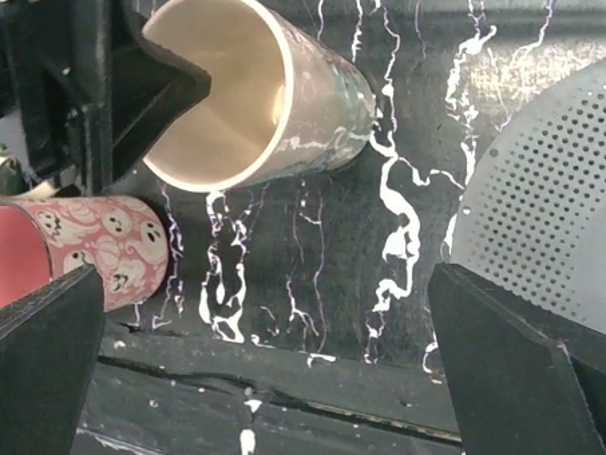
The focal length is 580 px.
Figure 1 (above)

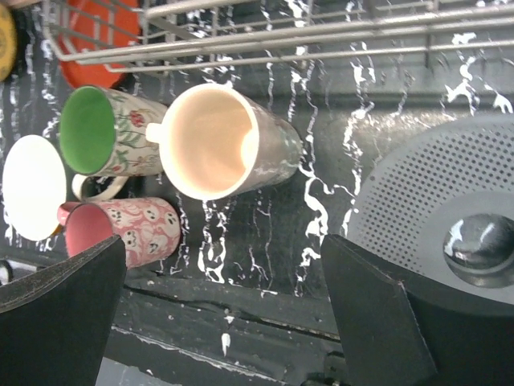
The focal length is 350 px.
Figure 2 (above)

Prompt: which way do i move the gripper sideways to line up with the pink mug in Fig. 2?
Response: left

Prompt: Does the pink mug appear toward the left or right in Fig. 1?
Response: left

